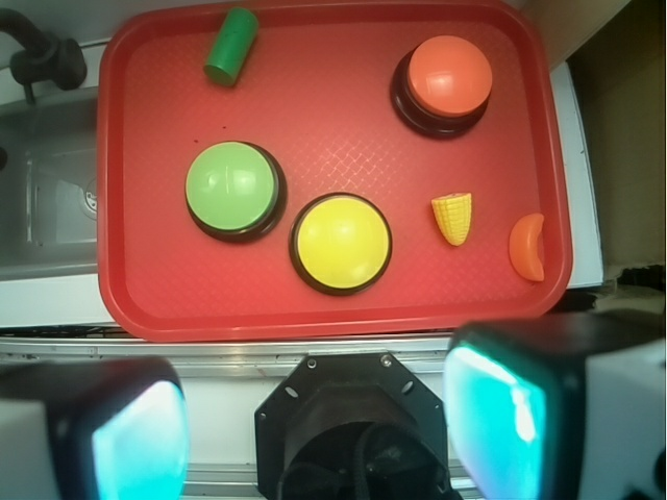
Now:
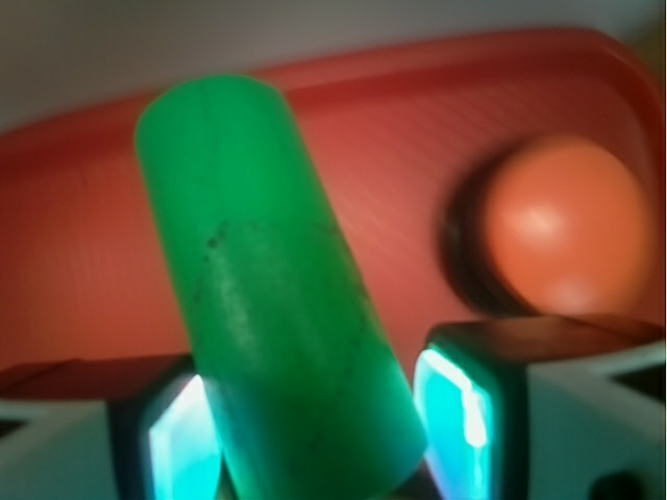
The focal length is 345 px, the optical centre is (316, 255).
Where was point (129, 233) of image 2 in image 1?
[261, 69]
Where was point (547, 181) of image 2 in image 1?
[465, 63]
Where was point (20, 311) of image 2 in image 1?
[194, 96]
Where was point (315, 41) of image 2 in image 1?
out of view
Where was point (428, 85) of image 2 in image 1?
[422, 28]
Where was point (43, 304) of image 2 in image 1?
[208, 94]
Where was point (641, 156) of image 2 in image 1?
[538, 80]
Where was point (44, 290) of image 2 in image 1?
[210, 87]
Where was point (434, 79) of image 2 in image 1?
[425, 25]
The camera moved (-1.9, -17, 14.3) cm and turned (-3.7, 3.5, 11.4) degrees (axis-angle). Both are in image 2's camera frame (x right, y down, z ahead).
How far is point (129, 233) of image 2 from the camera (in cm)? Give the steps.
Match in image 1: (261, 69)
Lens distortion: small
Corrected for the turn = (261, 69) rotated by (3.7, -3.5, -11.4) degrees = (197, 54)
Parallax in y = 54 - 233 = -179 px
Pixels from centre = 54 - 255 = -201 px
Depth = (focal length × move down - pixels from centre × move ahead) / parallax = (345 × (-17) - (-201) × 14.3) / (-179) = (-5865 - (-2874.3)) / (-179) = -2990.7 / (-179) = 16.7 cm
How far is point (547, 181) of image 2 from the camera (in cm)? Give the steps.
Match in image 1: (465, 63)
Lens distortion: too large to triangulate
Depth by eye ≈ 13.0 cm
